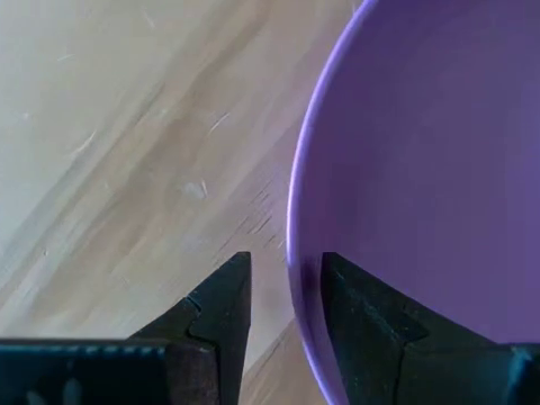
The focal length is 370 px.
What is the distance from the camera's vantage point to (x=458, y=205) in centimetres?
12.5

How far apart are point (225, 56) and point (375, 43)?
4.5 cm

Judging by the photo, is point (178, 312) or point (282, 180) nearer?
point (178, 312)

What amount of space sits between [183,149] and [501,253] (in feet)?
0.37

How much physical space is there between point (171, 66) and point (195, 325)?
8.3 centimetres

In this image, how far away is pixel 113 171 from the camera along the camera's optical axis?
0.11m

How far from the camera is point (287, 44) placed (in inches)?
4.59

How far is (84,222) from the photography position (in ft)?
0.37

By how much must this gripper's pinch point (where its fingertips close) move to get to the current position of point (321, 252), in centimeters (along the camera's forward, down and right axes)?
(0.3, -0.5, 0.9)

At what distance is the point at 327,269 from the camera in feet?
0.32

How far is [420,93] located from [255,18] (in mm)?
57

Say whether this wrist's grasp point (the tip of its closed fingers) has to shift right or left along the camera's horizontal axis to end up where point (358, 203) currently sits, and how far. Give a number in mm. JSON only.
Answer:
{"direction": "right", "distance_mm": 22}

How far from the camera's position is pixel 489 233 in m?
0.13

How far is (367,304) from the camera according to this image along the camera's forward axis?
0.07 meters

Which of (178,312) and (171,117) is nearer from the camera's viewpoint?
(178,312)

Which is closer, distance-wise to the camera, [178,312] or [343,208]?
[178,312]

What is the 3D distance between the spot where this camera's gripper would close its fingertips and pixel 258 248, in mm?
16

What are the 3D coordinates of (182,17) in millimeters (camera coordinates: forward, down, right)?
(111, -57, -27)

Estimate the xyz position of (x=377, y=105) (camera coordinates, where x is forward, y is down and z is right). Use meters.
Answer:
(0.114, -0.030, 0.033)

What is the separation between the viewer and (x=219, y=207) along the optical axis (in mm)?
118

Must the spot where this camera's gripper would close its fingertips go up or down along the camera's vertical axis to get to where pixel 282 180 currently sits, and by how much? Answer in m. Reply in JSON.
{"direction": "up", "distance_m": 0.027}

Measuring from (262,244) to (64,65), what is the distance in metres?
0.08

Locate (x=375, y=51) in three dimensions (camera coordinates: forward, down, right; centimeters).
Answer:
(10.9, -4.5, 3.1)

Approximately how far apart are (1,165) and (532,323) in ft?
0.60

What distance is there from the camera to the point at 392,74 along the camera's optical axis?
0.11 metres
